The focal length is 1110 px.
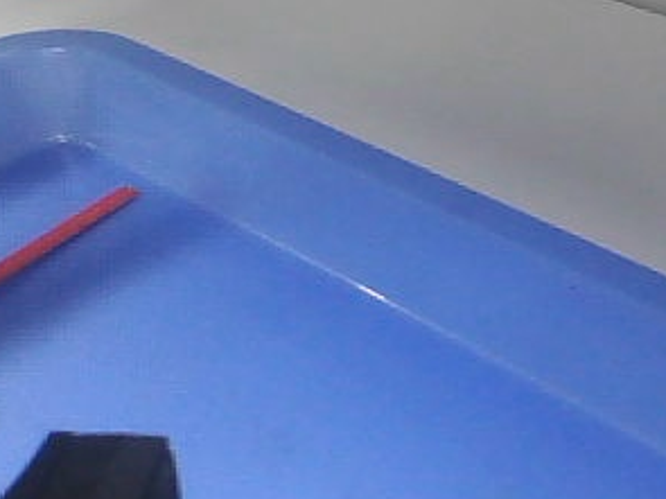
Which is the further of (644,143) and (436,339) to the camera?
(644,143)

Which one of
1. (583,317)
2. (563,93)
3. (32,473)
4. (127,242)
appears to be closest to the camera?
(32,473)

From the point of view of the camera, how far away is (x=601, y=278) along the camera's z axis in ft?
0.82

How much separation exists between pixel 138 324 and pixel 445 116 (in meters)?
0.13

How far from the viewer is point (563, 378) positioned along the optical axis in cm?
25.7

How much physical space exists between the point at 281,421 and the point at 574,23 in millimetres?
227

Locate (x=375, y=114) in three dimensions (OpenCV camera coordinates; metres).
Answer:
(0.014, -0.045, 0.370)

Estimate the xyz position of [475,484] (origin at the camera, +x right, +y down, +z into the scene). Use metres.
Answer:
(0.031, 0.050, 0.240)

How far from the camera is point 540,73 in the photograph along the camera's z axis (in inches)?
15.30

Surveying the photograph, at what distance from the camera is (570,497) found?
236 mm

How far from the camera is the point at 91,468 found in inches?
4.27

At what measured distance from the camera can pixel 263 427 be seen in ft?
0.84

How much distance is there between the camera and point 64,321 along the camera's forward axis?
0.951 ft

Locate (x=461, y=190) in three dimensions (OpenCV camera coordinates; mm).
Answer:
(32, -15, 280)

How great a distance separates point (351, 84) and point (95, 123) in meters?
0.09

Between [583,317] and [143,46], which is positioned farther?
[143,46]

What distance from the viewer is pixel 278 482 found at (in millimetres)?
244

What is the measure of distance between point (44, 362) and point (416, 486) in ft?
0.32

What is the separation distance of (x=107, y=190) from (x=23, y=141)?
35 millimetres

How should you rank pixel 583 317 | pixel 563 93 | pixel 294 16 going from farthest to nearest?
pixel 294 16
pixel 563 93
pixel 583 317

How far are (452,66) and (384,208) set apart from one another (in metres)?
0.13

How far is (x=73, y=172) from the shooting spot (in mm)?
344

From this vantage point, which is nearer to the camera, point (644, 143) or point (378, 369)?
point (378, 369)
